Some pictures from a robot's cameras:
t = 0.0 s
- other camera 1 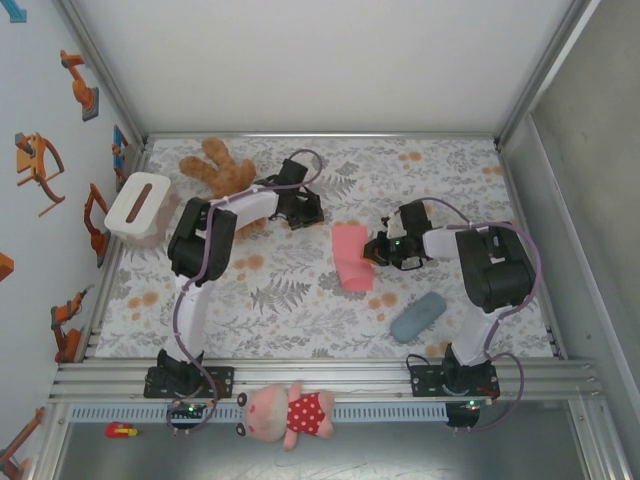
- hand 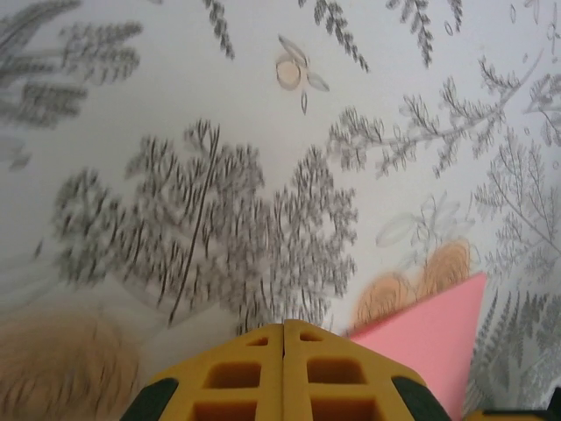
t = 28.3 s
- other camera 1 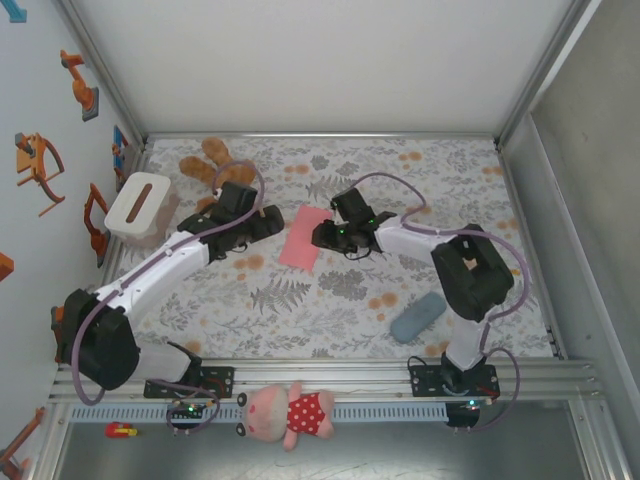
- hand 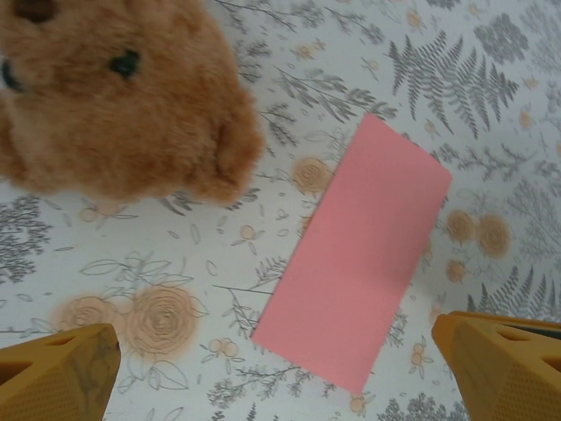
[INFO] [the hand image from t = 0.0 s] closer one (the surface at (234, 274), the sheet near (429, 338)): The surface at (234, 274).
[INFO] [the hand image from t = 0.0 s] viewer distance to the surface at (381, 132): 109 mm.
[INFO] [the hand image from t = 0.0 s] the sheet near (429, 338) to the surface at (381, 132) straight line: 100 mm.
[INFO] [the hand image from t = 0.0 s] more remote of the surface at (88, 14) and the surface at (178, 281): The surface at (178, 281).
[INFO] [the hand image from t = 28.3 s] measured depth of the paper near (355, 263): 263 mm.
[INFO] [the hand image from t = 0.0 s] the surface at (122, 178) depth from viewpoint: 70 mm.
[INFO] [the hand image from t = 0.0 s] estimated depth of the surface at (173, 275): 81 mm.
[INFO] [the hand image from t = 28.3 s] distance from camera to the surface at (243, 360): 227 mm.
